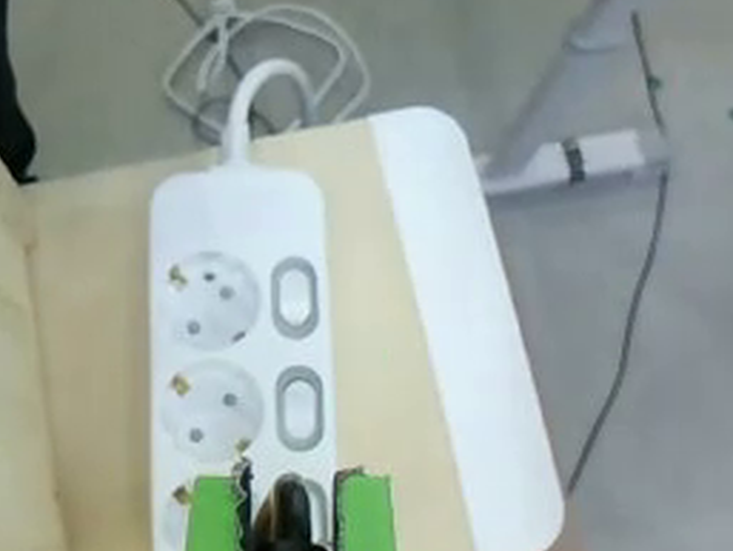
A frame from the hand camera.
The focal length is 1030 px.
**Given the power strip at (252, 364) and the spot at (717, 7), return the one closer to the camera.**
the power strip at (252, 364)

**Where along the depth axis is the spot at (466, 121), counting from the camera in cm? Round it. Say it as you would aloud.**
one hundred fifty-three centimetres

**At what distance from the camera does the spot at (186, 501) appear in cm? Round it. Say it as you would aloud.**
thirty-seven centimetres

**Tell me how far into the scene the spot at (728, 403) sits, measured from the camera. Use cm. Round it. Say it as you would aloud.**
one hundred forty-three centimetres

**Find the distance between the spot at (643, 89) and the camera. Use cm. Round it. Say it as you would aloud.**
one hundred fifty-five centimetres

